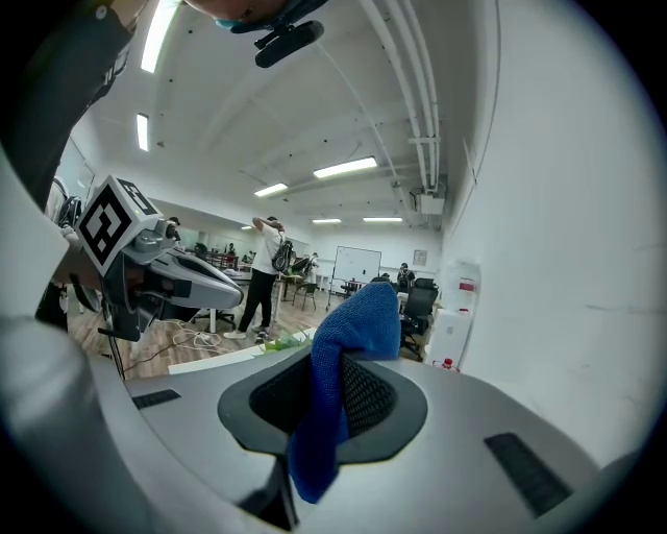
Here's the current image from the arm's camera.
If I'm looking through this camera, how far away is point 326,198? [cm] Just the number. 489.8
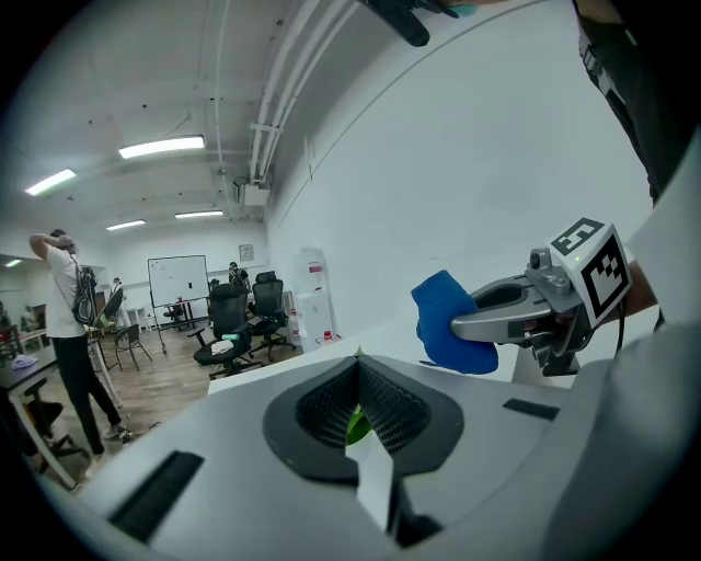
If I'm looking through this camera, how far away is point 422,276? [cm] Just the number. 77.8
